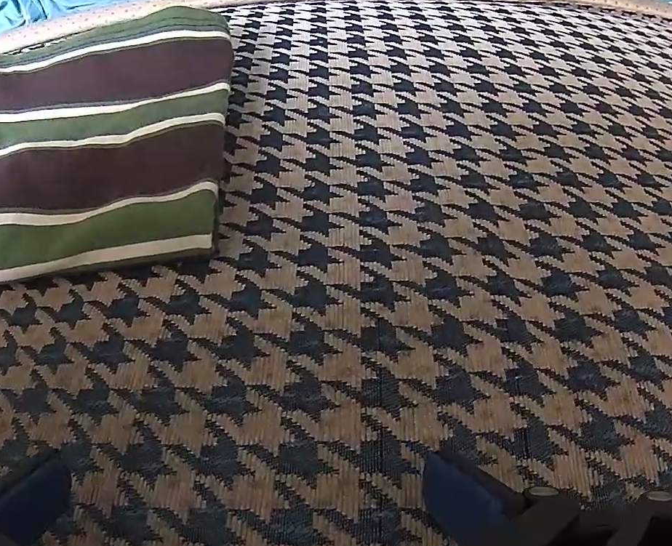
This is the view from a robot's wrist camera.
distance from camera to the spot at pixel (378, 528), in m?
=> 0.139 m
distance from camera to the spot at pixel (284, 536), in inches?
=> 5.4 in
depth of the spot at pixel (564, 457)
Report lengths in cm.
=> 15.1 cm
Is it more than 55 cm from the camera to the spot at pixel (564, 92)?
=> nope
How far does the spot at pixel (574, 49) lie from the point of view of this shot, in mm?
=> 348 mm
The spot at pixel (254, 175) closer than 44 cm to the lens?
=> yep
